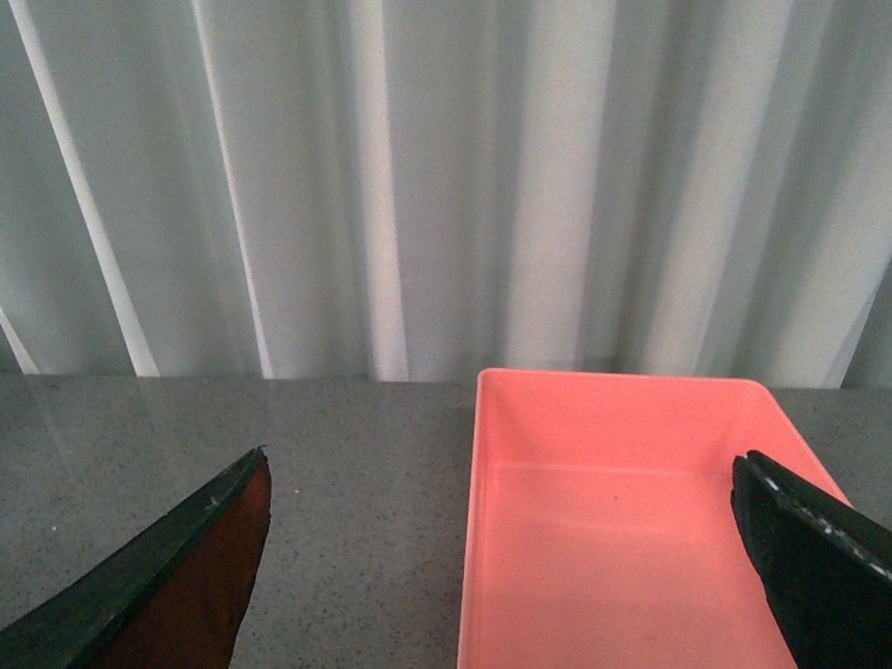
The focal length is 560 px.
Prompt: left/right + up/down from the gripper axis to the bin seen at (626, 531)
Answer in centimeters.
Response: Shift 14.2cm right and 30.2cm down.

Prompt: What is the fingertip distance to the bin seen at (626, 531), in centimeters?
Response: I estimate 41.5cm.

